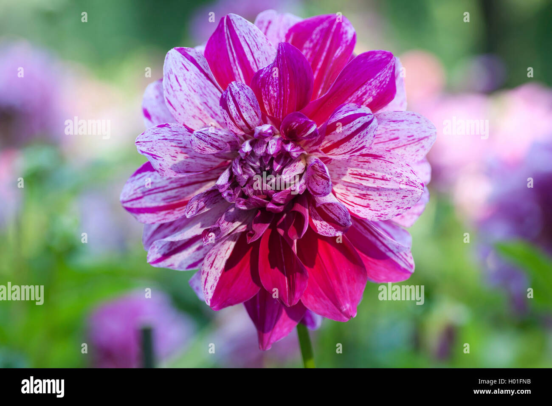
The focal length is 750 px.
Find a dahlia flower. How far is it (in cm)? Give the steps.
Position in the image: (281, 170)
Opposite edges: (259, 16), (305, 322)
Size in pixels = sqrt((305 - 259)^2 + (322 - 16)^2) = 309 px
Actual size ≈ 12.8 cm
Distance from the camera = focal length * actual size / size in pixels = 750 * 12.8 / 309 = 31.1 cm
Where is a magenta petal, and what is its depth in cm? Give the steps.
Position in the image: (375, 185)
Opposite edges: (329, 174), (422, 191)
Size in pixels = sqrt((422 - 329)^2 + (191 - 174)^2) = 95 px
Actual size ≈ 3.8 cm
Distance from the camera = focal length * actual size / size in pixels = 750 * 3.8 / 95 = 30.0 cm
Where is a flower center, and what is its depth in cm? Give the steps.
Position in the image: (265, 172)
Opposite edges: (229, 201), (297, 144)
Size in pixels = sqrt((297 - 229)^2 + (201 - 144)^2) = 89 px
Actual size ≈ 3.6 cm
Distance from the camera = focal length * actual size / size in pixels = 750 * 3.6 / 89 = 30.3 cm
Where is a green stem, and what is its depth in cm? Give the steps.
Position in the image: (305, 346)
Opposite edges: (299, 322), (310, 367)
Size in pixels = sqrt((310 - 299)^2 + (367 - 322)^2) = 46 px
Actual size ≈ 1.8 cm
Distance from the camera = focal length * actual size / size in pixels = 750 * 1.8 / 46 = 29.3 cm
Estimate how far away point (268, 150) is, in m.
0.306
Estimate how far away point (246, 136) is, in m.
0.316
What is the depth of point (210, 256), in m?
0.313
